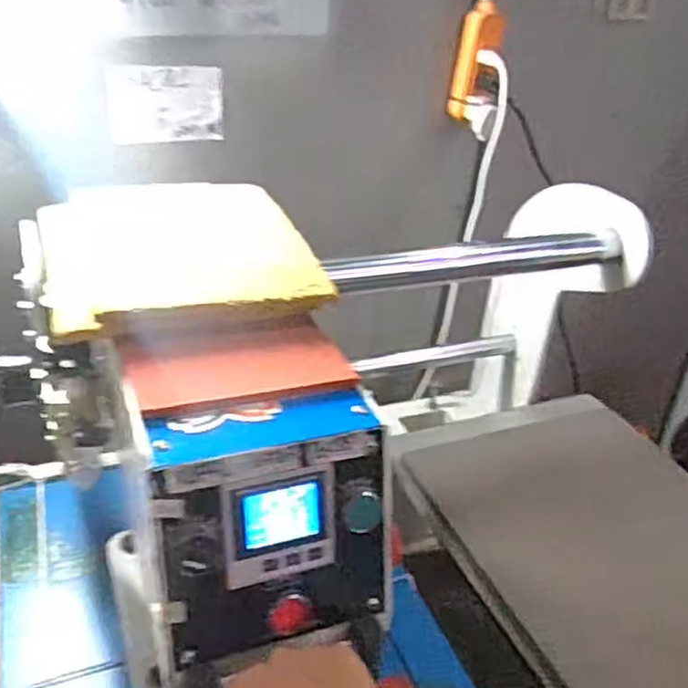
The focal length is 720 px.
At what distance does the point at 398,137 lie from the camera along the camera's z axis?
114.2cm

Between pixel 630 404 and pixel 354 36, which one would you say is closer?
pixel 354 36

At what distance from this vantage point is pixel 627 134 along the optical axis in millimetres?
1692

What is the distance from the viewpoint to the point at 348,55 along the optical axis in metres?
1.054

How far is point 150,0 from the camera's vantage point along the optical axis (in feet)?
3.028

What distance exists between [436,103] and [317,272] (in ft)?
2.235

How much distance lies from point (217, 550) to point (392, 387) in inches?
36.49

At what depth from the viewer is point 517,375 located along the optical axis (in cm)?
126.1

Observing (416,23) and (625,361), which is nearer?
(416,23)

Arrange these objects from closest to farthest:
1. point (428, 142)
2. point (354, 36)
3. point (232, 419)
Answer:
point (232, 419) < point (354, 36) < point (428, 142)

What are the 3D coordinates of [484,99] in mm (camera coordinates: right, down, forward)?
(216, -377, 1101)

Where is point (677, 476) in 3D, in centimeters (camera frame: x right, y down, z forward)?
(47.1, 18.7, 102.6)

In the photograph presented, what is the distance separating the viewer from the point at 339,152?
1116 millimetres

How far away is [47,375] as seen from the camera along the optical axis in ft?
1.956

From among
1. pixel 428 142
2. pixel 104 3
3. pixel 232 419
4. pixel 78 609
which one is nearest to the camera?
pixel 232 419

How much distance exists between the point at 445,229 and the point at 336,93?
29.2 centimetres

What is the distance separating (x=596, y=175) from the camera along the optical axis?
1778 mm

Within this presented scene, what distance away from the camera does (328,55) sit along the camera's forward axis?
1.041m

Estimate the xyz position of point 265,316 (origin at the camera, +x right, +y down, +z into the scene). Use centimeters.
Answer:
(-5.9, -2.1, 53.4)

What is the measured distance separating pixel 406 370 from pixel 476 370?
0.131m

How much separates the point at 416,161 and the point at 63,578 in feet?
2.622

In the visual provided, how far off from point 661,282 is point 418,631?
4.563 ft
